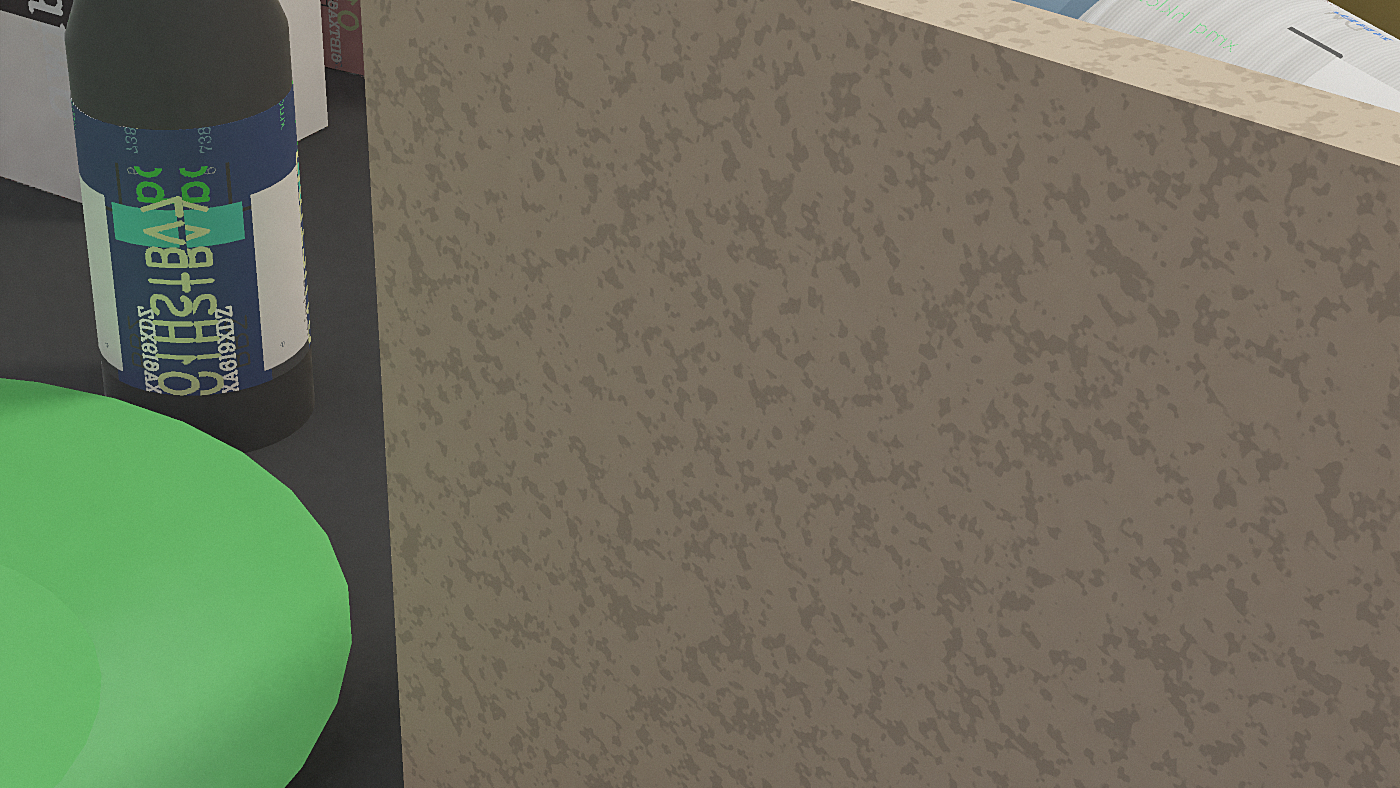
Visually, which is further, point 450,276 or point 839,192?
point 450,276

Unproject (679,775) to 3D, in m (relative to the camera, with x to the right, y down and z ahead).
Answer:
(-0.003, 0.055, 0.383)

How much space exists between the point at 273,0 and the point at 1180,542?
277 millimetres

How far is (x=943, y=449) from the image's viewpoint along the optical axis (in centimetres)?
32.5

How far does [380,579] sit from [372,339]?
0.100 m

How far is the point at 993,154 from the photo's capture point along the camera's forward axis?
303 mm

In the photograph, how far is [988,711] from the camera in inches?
13.26

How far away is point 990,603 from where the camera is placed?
1.081 feet

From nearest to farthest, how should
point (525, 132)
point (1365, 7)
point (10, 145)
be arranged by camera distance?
1. point (525, 132)
2. point (1365, 7)
3. point (10, 145)

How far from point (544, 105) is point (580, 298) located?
27mm

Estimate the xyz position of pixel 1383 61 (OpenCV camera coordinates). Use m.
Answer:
(0.095, -0.046, 0.371)

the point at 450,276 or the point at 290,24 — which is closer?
the point at 450,276

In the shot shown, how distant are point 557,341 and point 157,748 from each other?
12.7 centimetres

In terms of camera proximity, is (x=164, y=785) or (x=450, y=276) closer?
(x=450, y=276)

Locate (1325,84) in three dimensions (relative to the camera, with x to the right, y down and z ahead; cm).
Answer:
(8.6, -4.2, 36.5)

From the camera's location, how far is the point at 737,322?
0.341 meters

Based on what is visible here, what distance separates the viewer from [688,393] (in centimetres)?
35.2

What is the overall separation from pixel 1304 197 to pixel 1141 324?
0.028 meters

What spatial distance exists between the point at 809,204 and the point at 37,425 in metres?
0.257

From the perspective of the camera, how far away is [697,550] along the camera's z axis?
1.190 ft

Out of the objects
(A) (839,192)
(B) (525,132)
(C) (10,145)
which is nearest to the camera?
(A) (839,192)

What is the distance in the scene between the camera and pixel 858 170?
31.8 centimetres

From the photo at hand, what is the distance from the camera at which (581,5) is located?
1.112 ft
